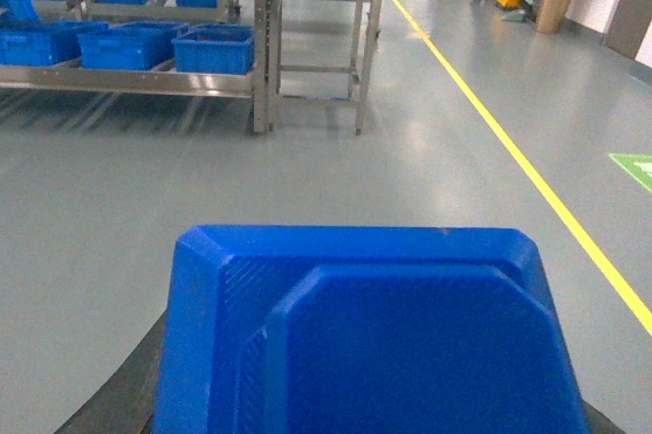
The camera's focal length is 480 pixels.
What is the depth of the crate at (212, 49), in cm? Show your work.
Real size ≈ 36.1 cm
Endpoints: (174, 49), (253, 49)
Apparent size = 253 - 174 = 79 px
Distance = focal length * real size / apparent size = 480 * 36.1 / 79 = 219.3 cm
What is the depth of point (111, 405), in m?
0.067
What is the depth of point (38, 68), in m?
2.204
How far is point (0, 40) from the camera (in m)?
2.250
